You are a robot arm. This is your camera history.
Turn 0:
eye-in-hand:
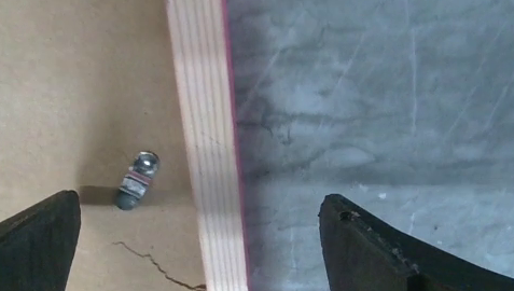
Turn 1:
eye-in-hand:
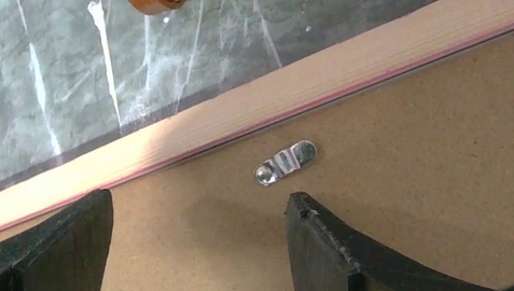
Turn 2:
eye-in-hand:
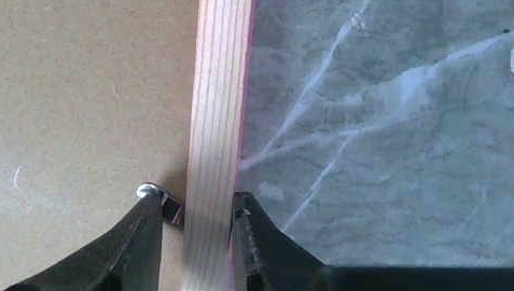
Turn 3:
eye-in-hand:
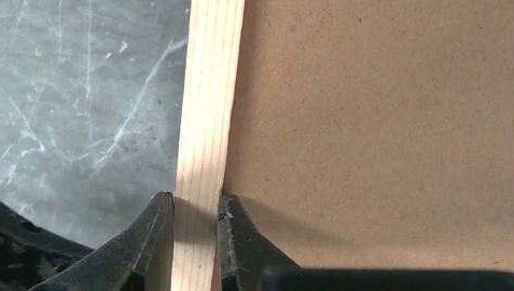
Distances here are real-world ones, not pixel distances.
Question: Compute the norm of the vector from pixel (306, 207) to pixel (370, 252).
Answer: 3.1 centimeters

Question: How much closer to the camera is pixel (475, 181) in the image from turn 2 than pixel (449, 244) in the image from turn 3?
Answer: 2.5 centimeters

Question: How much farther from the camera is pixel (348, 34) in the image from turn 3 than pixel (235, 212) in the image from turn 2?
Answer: 3.3 centimeters

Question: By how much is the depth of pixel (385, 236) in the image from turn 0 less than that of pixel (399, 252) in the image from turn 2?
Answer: 5.9 centimeters

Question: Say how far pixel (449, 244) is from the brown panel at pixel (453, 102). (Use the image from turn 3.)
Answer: 5.4 centimeters

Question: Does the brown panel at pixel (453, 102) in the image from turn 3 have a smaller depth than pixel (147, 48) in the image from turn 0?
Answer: no

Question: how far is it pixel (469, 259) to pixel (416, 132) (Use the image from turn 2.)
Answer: 4.8 centimeters

